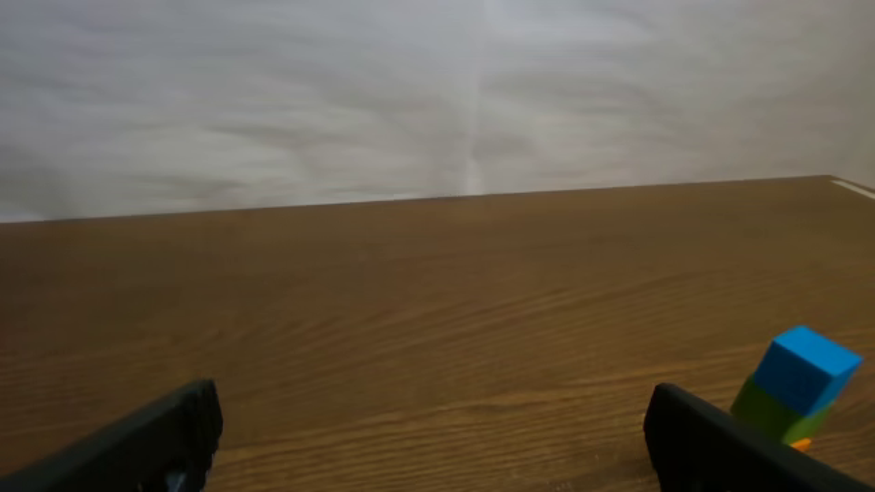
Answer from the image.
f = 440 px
What's the left-right separation from the fingertips to the blue cube at pixel x=807, y=368? Round it. Reply in plain English.
17 centimeters right to line up with the blue cube at pixel x=807, y=368.
How much reach is still needed along the approach axis to get level with the blue cube at pixel x=807, y=368? Round it. Tell me briefly.
Looks like 10 centimeters.
To get my fingers lined up with the green cube at pixel x=758, y=409, which way and how far do I move sideways? Round it. Tell me briefly.
17 centimeters right or so.
From this vantage point, how far off is the green cube at pixel x=758, y=409? Round it. Tell me briefly.
Close to 23 centimeters.
